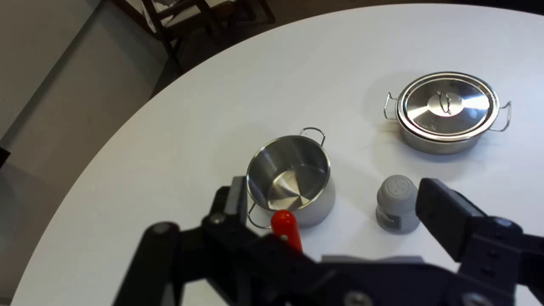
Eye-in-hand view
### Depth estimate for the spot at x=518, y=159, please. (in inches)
13.6

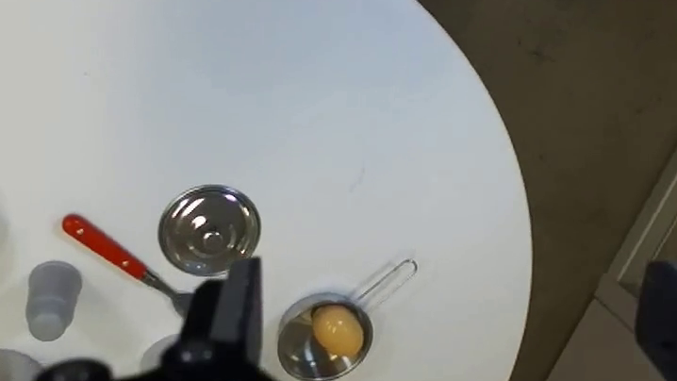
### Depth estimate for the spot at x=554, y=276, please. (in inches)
72.2

